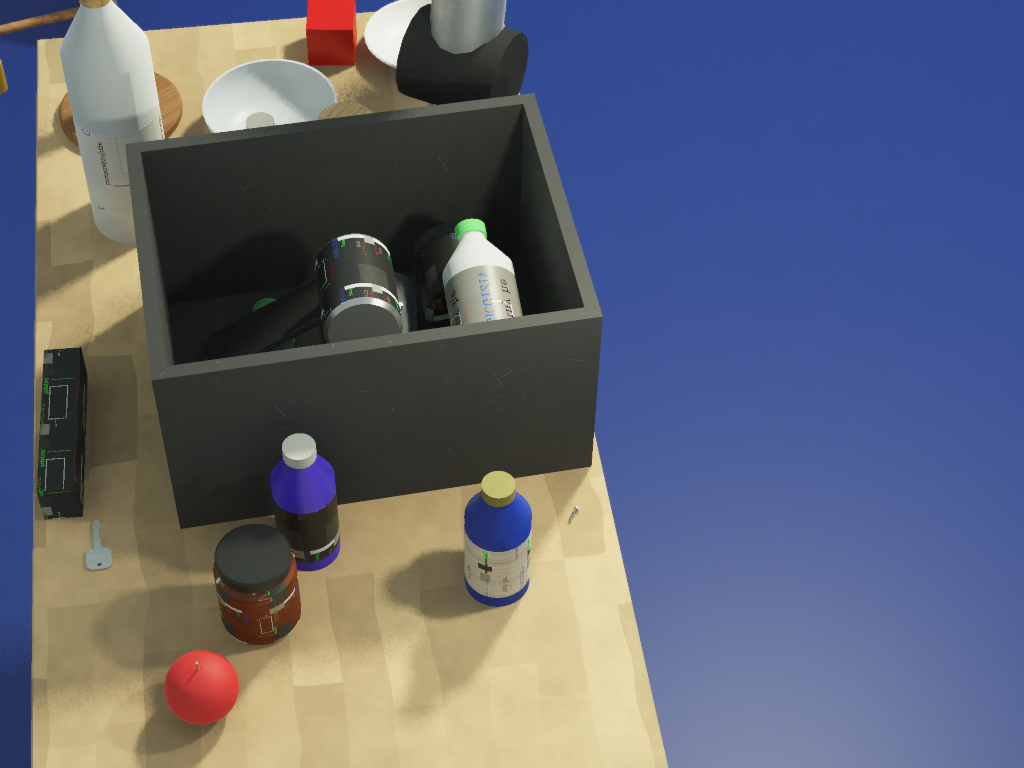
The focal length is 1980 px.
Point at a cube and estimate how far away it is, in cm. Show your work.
Position in the image: (331, 32)
Edges: (306, 32), (356, 32)
Span in pixels = 356 - 306 = 50 px
Physical span ≈ 5.7 cm
Distance from the camera = focal length * physical span / span in pixels = 1980 * 5.7 / 50 = 225.7 cm
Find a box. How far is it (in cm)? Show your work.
Position in the image: (62, 434)
Edges: (40, 432), (85, 434)
Span in pixels = sqrt((85 - 40)^2 + (434 - 432)^2) = 45 px
Physical span ≈ 4.2 cm
Distance from the camera = focal length * physical span / span in pixels = 1980 * 4.2 / 45 = 184.8 cm
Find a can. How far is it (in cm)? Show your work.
Position in the image: (357, 289)
Edges: (318, 291), (394, 280)
Span in pixels = sqrt((394 - 318)^2 + (291 - 280)^2) = 77 px
Physical span ≈ 7.2 cm
Distance from the camera = focal length * physical span / span in pixels = 1980 * 7.2 / 77 = 185.1 cm
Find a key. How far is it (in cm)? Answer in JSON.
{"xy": [98, 553], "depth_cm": 185.7}
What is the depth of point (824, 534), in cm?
302.9
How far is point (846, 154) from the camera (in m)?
3.566
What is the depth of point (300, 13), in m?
3.793
